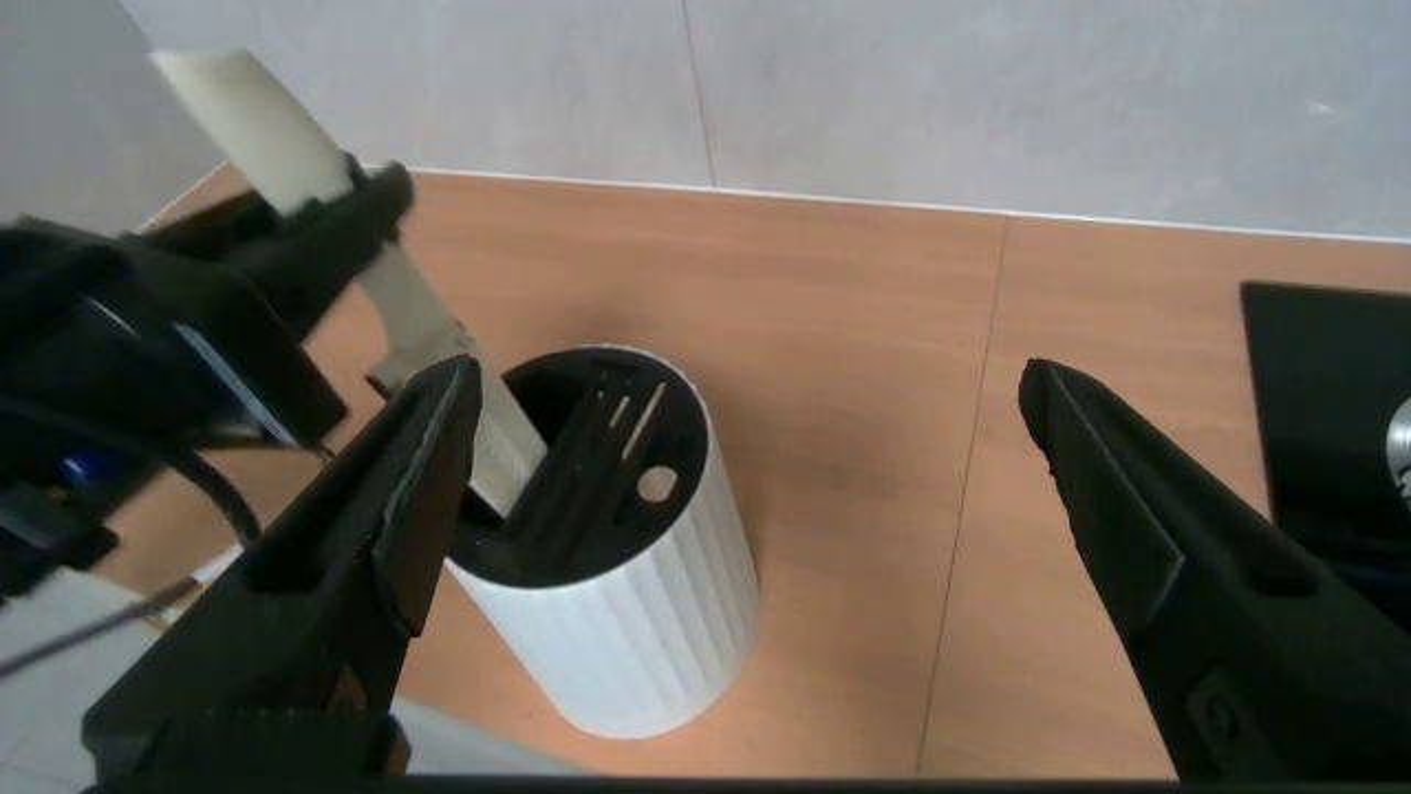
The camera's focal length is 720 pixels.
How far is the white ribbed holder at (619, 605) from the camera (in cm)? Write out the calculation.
True size ~ 14.0 cm
Endpoints: (529, 671), (738, 519)
Apparent size = sqrt((738 - 529)**2 + (671 - 519)**2) = 258 px
Distance from the camera = focal length * true size / apparent size = 720 * 14.0 / 258 = 39.1 cm
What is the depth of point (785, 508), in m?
0.56
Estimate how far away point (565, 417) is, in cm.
40.2
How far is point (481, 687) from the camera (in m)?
0.50
